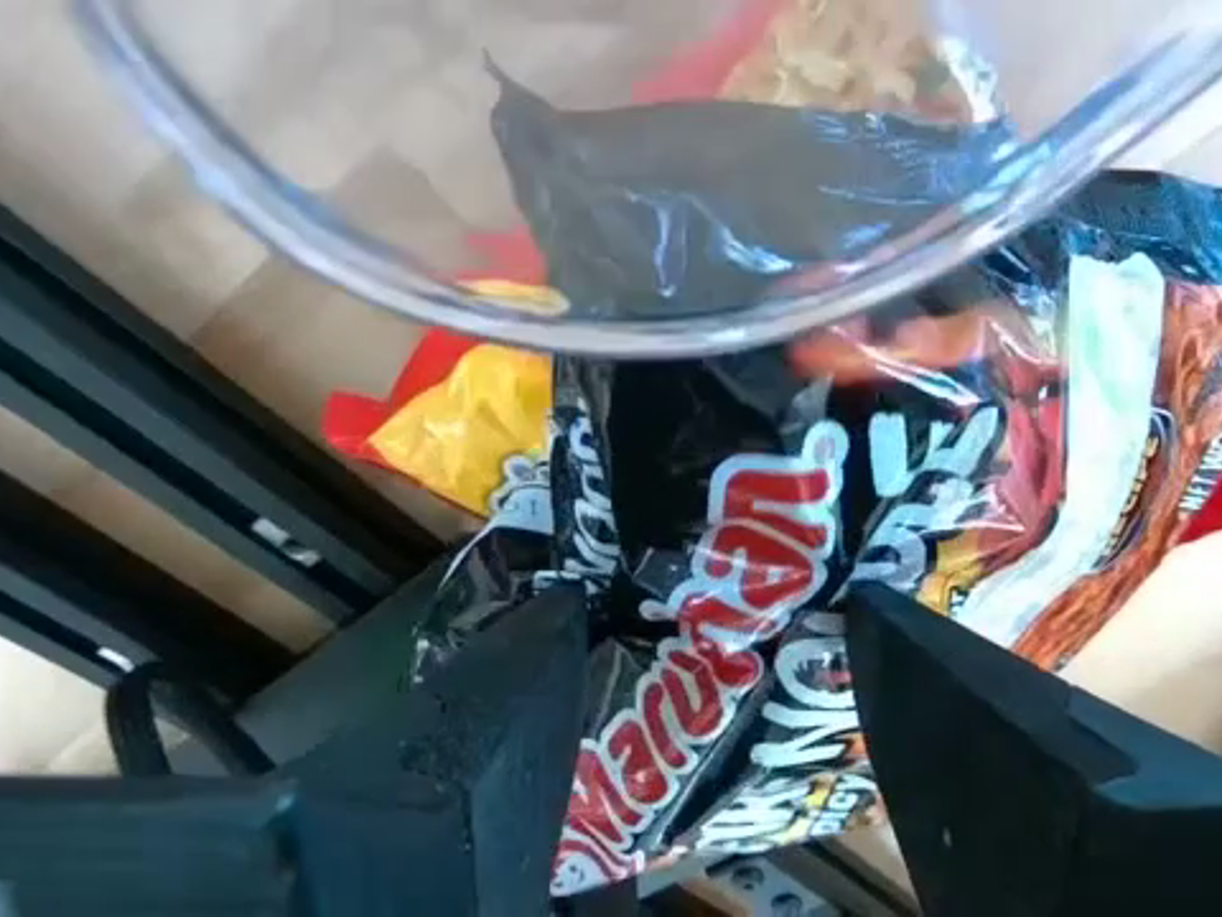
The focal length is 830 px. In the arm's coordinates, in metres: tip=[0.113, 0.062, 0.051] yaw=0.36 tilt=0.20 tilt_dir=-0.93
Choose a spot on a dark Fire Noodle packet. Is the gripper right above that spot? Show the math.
Dark Fire Noodle packet: pixel (808, 587)
Spot straight below the gripper: (714, 609)
Offset right in the image: about 0.010 m
Offset up in the image: about 0.007 m
Image right, in the arm's axes = (cos(yaw), sin(yaw)) = (cos(0.36), sin(0.36)) = (0.936, 0.352)
Image up, in the arm's axes = (-sin(yaw), cos(yaw)) = (-0.352, 0.936)
Move = offset right * image right + offset up * image up = 0.010 * (0.936, 0.352) + 0.007 * (-0.352, 0.936) = (0.007, 0.010) m
Goal = tip + move = (0.113, 0.062) + (0.007, 0.010) = (0.120, 0.072) m
Length of the move = sqrt(0.007^2 + 0.010^2) = 0.012 m
Lined up (within 0.02 m)? 0.012 < 0.02, so yes
